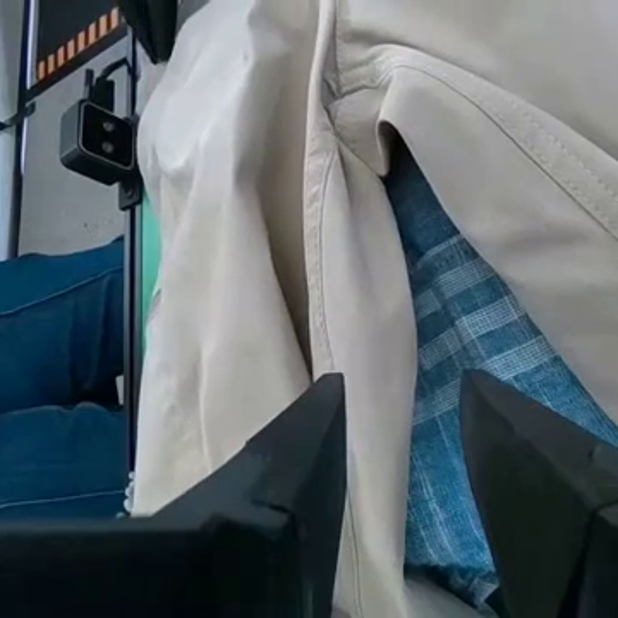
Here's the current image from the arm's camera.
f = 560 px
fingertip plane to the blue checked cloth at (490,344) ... 3.1 inches
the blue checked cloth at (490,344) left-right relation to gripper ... right
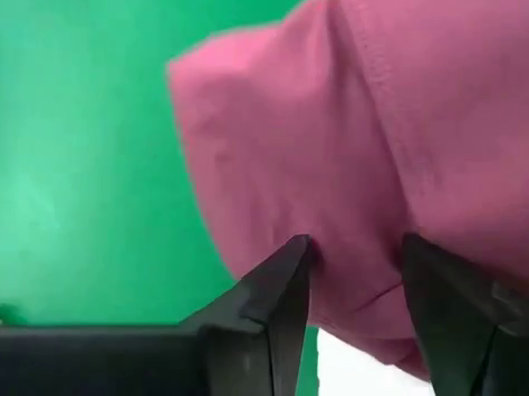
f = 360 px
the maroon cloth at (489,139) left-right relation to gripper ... right
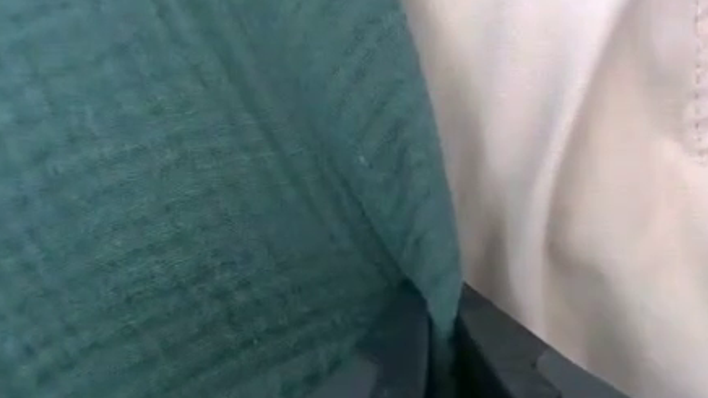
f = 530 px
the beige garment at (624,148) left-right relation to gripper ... right
